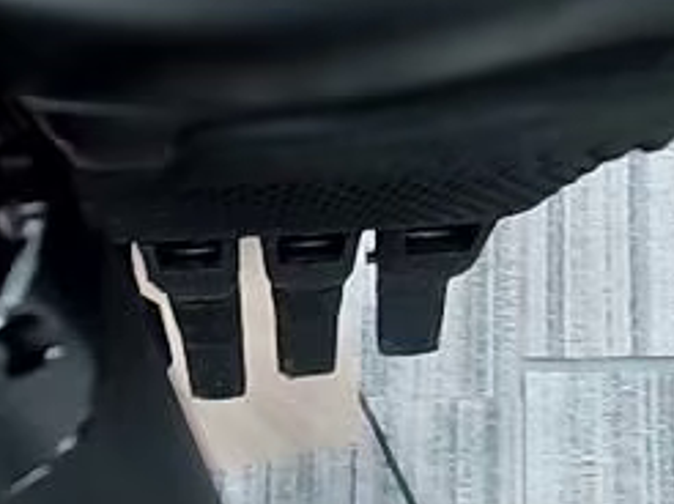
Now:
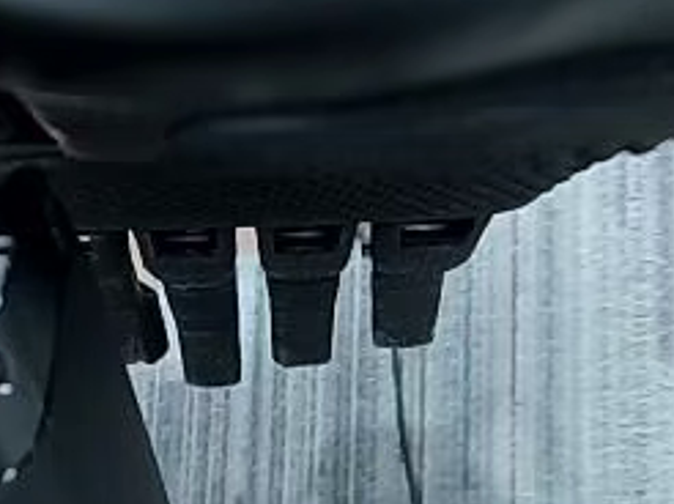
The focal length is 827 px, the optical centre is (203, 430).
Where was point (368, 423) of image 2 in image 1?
out of view
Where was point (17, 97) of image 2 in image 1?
on the gripper
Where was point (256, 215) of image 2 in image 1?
on the gripper
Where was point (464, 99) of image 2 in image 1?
on the gripper
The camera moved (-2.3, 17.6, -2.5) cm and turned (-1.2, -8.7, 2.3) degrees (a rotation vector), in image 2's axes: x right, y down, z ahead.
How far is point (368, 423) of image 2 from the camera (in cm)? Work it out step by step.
Match in image 1: out of view, so can't triangulate
Depth by eye ≈ 60.8 cm
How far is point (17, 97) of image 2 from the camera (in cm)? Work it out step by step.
Match in image 1: it moves with the camera, so can't triangulate
Depth by eye ≈ 5.4 cm
